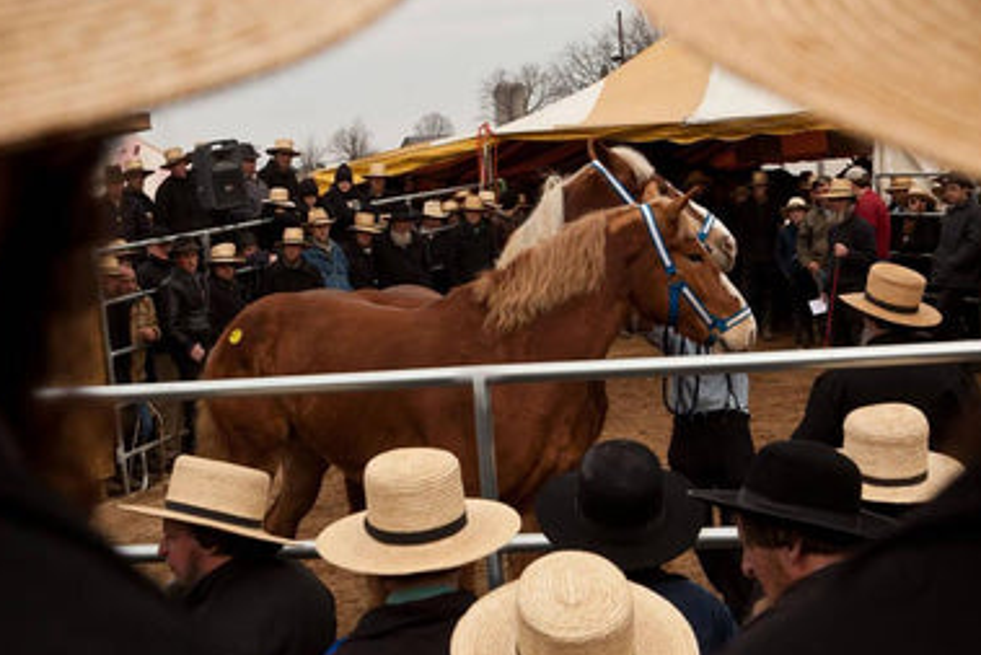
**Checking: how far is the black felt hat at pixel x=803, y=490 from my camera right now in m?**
2.41m.

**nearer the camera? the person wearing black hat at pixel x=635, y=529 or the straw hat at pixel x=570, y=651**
The straw hat.

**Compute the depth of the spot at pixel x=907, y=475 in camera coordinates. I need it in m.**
2.77m.

